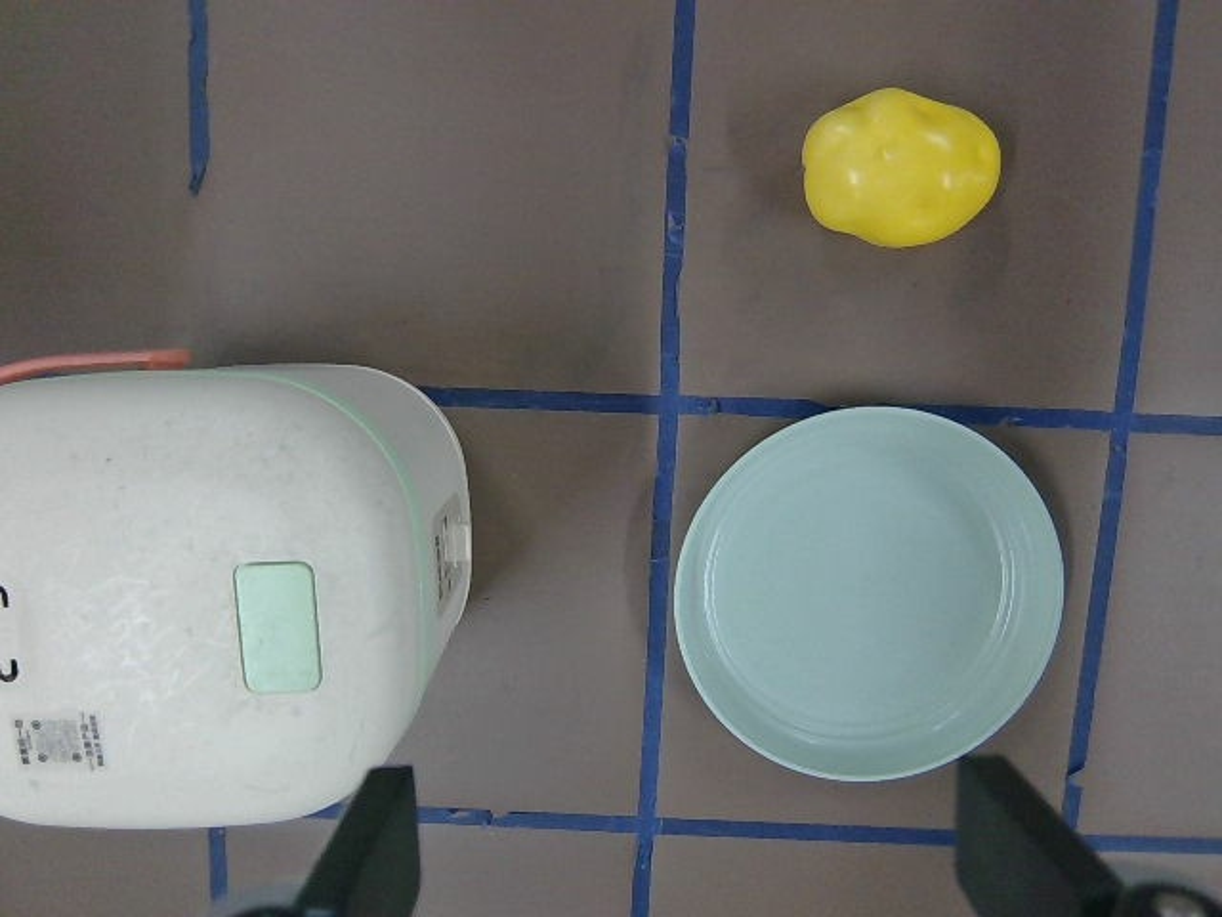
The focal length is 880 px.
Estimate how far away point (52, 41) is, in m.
0.447
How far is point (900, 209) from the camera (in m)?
0.411
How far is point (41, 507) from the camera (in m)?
0.291
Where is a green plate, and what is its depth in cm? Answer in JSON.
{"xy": [871, 577], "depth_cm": 47.6}
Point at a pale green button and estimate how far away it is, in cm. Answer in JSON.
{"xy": [277, 606], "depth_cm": 29.6}
